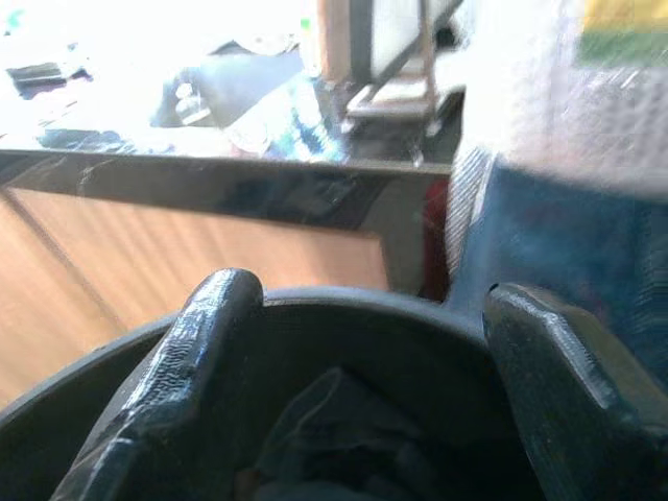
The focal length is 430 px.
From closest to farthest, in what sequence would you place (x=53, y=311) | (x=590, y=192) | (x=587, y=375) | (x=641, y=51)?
1. (x=587, y=375)
2. (x=641, y=51)
3. (x=590, y=192)
4. (x=53, y=311)

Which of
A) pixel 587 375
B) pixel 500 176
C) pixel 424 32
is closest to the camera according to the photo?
pixel 587 375

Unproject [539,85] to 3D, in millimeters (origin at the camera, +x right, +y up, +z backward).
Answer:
(93, 76, -194)

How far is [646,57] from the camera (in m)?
0.161

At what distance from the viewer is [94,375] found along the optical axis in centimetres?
17.6

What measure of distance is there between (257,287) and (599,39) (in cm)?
16.7

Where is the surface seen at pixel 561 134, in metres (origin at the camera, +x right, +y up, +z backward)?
(0.107, 0.055, -0.201)

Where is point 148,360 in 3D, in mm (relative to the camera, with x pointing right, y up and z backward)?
(-30, -18, -67)

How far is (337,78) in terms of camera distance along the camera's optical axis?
0.377 metres

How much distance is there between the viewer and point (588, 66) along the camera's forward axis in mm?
174

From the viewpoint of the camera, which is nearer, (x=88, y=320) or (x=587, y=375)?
(x=587, y=375)

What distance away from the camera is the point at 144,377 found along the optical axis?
0.204 feet

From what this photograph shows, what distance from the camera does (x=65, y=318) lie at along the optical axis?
987mm

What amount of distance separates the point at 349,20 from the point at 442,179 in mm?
149

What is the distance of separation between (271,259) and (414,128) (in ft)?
0.902

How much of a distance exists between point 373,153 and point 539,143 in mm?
207

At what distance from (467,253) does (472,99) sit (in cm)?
15.1

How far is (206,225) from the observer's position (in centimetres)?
61.6

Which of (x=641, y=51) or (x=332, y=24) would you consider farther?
(x=332, y=24)

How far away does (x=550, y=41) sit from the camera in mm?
176

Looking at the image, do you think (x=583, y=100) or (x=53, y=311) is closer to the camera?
(x=583, y=100)

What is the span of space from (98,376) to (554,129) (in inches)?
9.19

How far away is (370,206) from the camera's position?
16.99 inches
